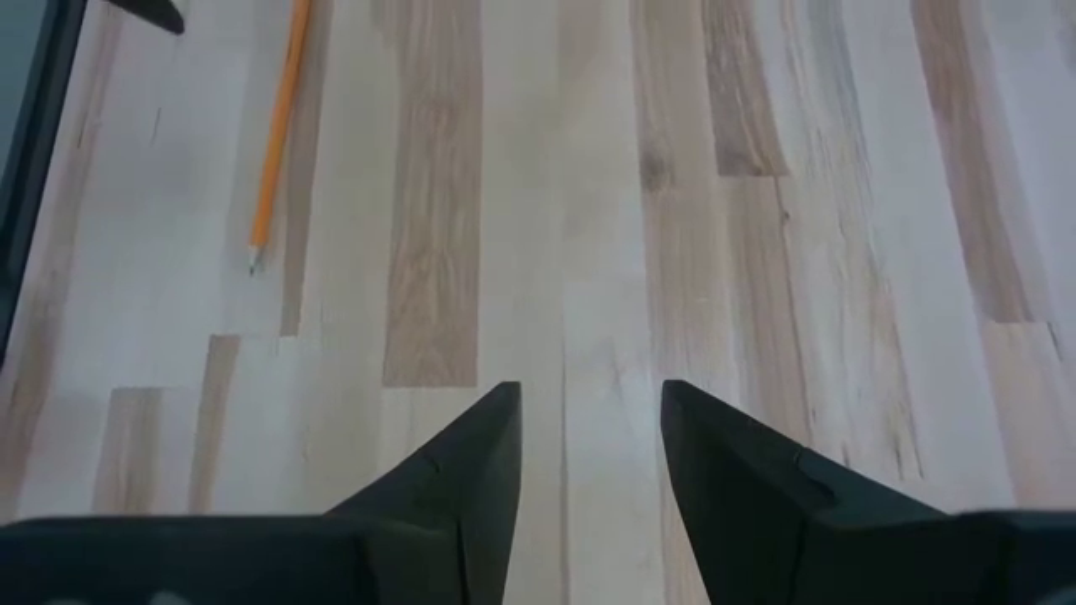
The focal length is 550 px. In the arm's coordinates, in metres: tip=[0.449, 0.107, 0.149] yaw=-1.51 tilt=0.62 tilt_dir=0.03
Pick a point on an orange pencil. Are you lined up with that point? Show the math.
Orange pencil: pixel (300, 27)
Where the gripper would land if it went straight down: (553, 429)
Gap right in the picture ≈ -0.147 m
Gap up in the picture ≈ 0.227 m
Picture right, in the arm's axes = (cos(yaw), sin(yaw)) = (cos(-1.51), sin(-1.51)) = (0.061, -0.998)
Picture up, in the arm's axes = (-sin(yaw), cos(yaw)) = (0.998, 0.061)
Move = gap right * picture right + gap up * picture up = -0.147 * (0.061, -0.998) + 0.227 * (0.998, 0.061) = (0.218, 0.161) m
Target = tip + move = (0.449, 0.107) + (0.218, 0.161) = (0.667, 0.268) m
Length of the move = sqrt(0.218^2 + 0.161^2) = 0.271 m
Lined up (within 0.02 m)? 0.271 >= 0.02, so no
